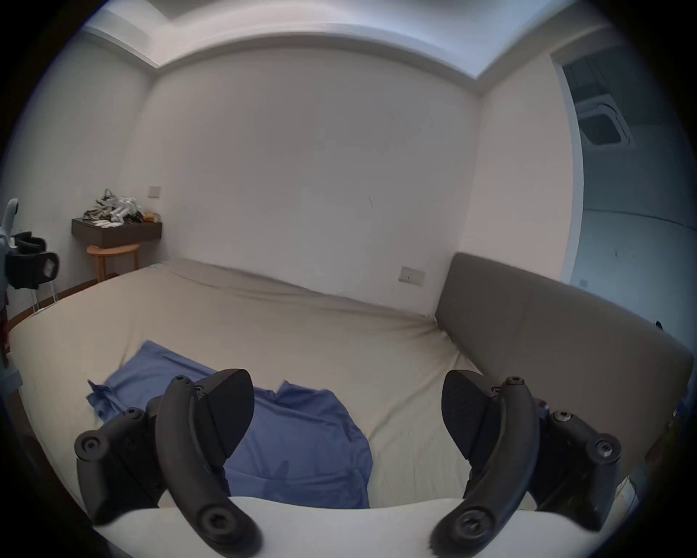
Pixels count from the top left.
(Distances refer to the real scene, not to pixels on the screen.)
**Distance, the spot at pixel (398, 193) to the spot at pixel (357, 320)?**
817mm

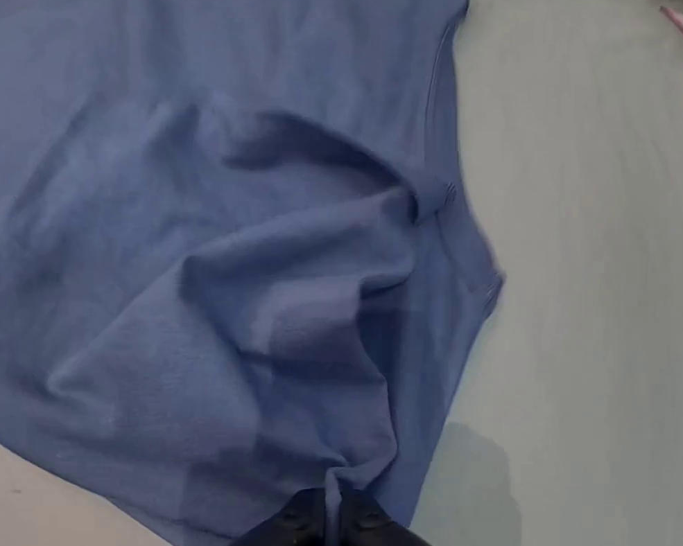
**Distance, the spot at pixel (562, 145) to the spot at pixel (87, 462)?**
277mm

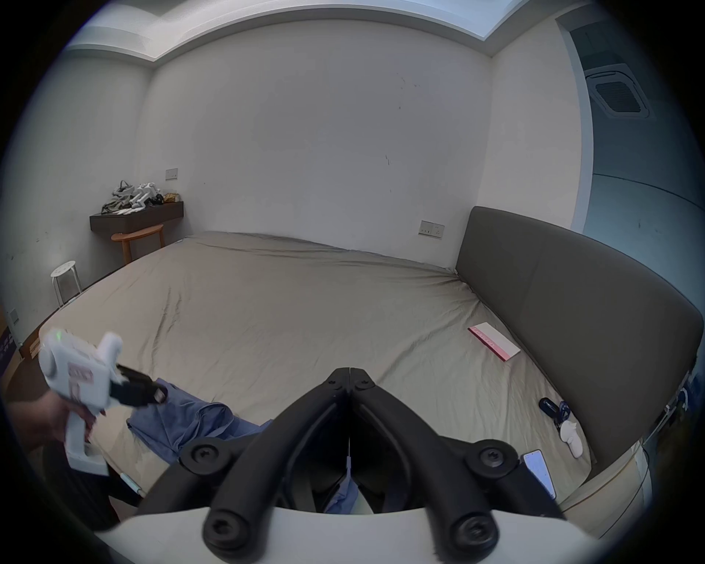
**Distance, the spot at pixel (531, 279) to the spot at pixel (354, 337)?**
761mm

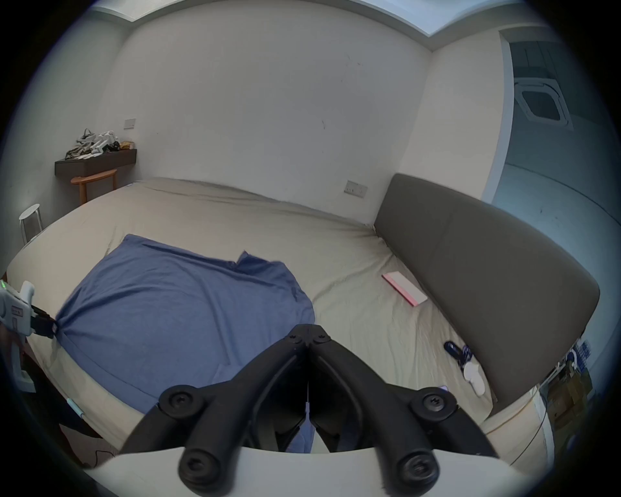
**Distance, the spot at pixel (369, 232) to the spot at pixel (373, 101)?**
1023mm

